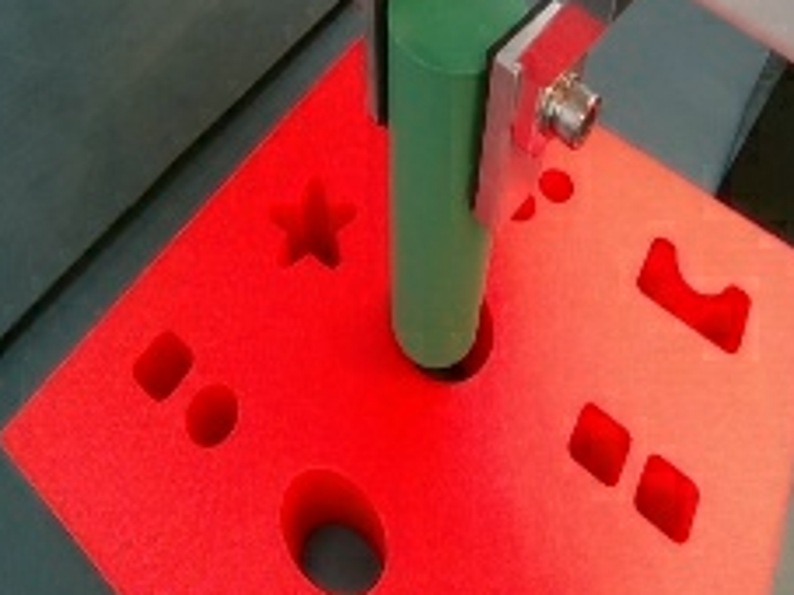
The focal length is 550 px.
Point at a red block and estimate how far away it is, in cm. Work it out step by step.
Pixel: (599, 509)
Edges: (97, 333), (792, 477)
Size in the image = √((792 − 97)² + (477 − 333)²) = 710 px
Real size ≈ 25.1 cm
Depth = focal length × real size / size in the image = 550 × 25.1 / 710 = 19.4 cm
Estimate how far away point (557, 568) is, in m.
0.171
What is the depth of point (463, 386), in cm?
19.8
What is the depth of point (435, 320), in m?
0.174
